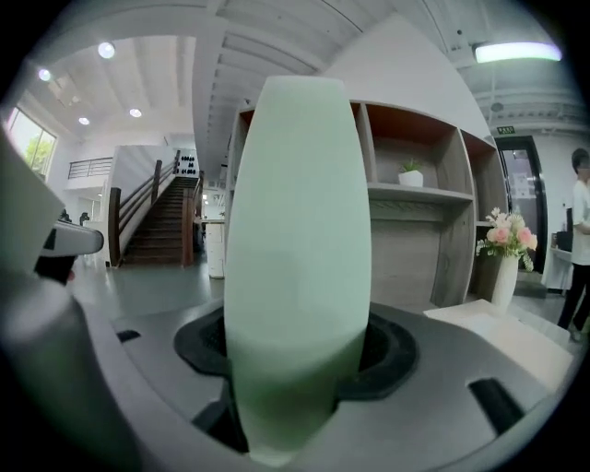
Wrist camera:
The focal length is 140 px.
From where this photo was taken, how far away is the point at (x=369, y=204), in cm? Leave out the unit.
35.2

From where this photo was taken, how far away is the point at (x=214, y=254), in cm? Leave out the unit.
159.5

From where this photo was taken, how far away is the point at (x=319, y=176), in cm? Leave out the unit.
7.0

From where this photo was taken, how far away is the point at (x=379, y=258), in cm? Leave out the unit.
36.7

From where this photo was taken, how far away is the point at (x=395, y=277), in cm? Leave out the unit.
36.0

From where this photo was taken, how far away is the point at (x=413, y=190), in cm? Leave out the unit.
22.8

